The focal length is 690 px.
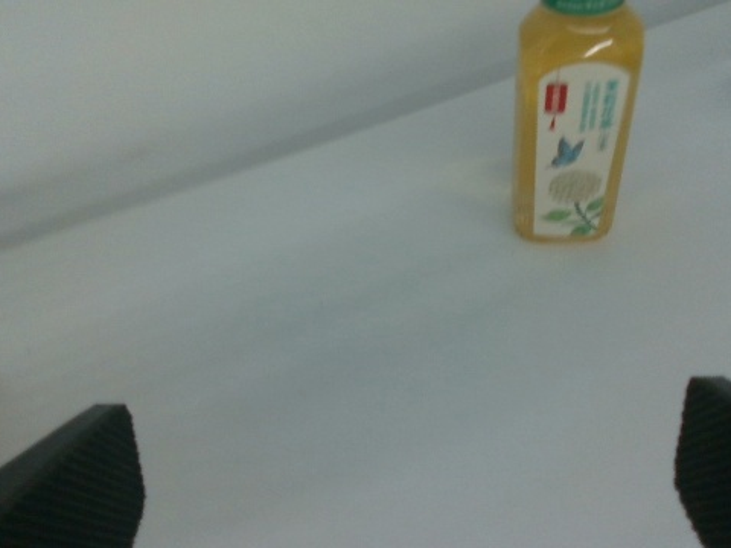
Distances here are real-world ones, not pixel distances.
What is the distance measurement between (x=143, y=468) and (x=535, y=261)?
25.3cm

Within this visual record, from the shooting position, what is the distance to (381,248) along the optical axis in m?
0.447

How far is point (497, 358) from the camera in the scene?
37.8 centimetres

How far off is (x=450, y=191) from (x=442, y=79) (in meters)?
0.176

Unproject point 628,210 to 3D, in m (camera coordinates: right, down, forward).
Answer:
(0.171, -0.041, 0.445)

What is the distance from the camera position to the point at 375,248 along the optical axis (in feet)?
1.469

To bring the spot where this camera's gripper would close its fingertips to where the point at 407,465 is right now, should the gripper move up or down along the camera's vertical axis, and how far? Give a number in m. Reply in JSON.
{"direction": "down", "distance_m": 0.066}

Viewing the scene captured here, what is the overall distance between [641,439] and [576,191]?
5.47 inches

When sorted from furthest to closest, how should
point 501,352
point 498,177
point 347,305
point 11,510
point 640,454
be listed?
1. point 498,177
2. point 347,305
3. point 501,352
4. point 640,454
5. point 11,510

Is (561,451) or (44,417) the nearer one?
(561,451)

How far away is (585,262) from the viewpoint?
417 millimetres

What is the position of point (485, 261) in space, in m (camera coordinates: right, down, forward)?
(0.075, -0.008, 0.427)

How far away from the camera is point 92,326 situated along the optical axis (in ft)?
1.428

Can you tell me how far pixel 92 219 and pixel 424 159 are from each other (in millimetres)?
245

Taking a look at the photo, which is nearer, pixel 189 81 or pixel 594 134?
pixel 594 134

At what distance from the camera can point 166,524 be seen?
0.341 m

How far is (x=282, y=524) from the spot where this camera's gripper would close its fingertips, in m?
0.237

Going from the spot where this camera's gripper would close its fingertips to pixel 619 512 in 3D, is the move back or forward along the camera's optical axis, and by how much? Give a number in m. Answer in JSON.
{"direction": "forward", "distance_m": 0.198}

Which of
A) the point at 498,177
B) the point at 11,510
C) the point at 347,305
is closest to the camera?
the point at 11,510

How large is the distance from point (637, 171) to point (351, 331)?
23.0cm

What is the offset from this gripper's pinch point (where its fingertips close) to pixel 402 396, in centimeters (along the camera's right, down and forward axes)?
(1.3, 3.7, 25.1)

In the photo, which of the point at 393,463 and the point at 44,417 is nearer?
the point at 393,463

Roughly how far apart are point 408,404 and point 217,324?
133 millimetres

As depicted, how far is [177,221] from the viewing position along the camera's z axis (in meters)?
0.494

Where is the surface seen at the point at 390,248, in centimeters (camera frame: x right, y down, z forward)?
(1.6, -1.6, 44.6)

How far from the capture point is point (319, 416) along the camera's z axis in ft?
1.211

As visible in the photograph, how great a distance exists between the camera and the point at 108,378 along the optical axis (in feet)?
1.333
